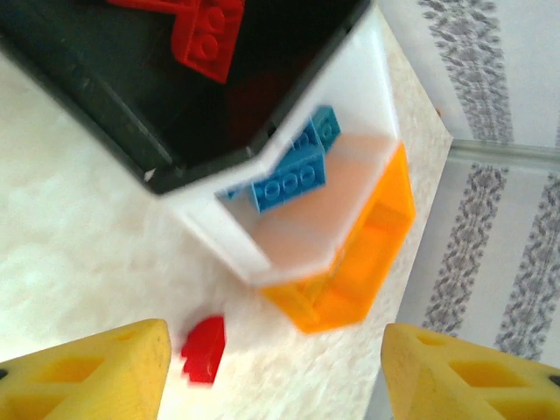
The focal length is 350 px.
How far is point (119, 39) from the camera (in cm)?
18.5
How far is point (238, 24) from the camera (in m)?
0.207
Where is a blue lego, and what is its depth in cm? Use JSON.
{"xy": [300, 174], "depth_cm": 27.6}
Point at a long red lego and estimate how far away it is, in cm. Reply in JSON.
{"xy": [206, 25], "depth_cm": 19.7}
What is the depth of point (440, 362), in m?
0.069
